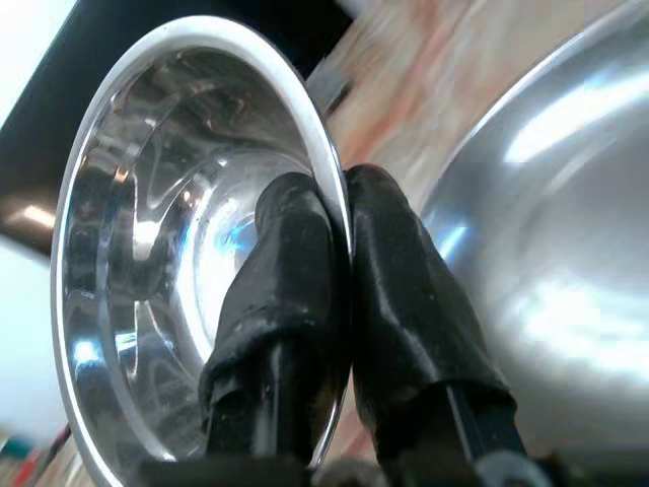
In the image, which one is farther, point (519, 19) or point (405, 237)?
point (519, 19)

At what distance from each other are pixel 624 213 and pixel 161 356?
188mm

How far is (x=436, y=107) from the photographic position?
373mm

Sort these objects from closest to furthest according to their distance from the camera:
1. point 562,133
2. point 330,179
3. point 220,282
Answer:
point 330,179
point 220,282
point 562,133

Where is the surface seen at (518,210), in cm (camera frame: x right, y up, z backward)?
(9.5, 1.4, -19.8)

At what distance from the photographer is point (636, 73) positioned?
17.0 cm

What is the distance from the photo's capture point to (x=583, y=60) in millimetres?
181

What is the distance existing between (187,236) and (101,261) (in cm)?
3.6

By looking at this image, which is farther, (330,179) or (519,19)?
(519,19)

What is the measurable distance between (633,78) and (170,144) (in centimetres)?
18.9

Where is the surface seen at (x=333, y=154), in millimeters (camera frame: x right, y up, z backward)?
(2, 16, -79)

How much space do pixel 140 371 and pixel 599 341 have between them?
0.17 m

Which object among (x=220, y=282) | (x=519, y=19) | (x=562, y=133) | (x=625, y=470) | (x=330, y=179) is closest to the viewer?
(x=625, y=470)

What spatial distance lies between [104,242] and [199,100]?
72 millimetres

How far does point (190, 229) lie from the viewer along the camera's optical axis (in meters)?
0.16

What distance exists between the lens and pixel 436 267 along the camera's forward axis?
6.4cm

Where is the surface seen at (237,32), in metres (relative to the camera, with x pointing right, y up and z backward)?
(-0.019, 0.047, -0.093)

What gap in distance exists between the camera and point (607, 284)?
153 millimetres

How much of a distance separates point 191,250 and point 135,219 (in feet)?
0.08

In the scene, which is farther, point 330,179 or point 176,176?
point 176,176

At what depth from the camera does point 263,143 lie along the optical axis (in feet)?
0.45

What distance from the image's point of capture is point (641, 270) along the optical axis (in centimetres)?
14.6

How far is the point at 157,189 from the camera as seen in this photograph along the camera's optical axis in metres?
0.16
